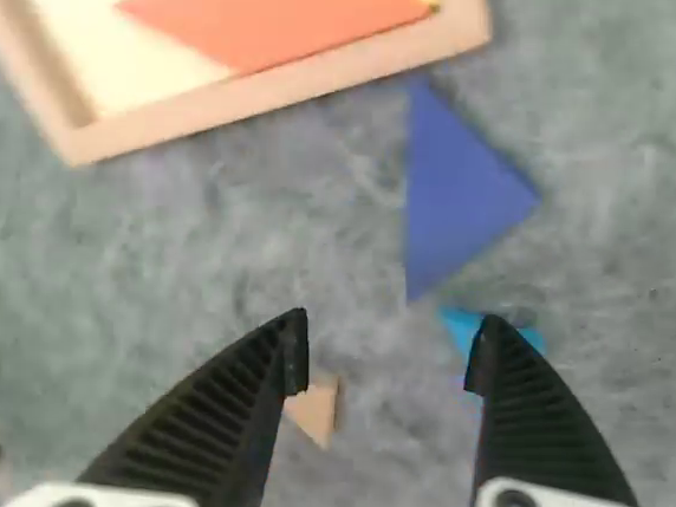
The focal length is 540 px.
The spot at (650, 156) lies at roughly 14cm from the camera.
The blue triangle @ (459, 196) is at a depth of 15cm.
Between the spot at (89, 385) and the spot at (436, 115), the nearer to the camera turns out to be the spot at (436, 115).
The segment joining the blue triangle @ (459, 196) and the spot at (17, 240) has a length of 15cm.
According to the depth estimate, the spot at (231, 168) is 16cm from the camera.
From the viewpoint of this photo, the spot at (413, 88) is 14cm away.
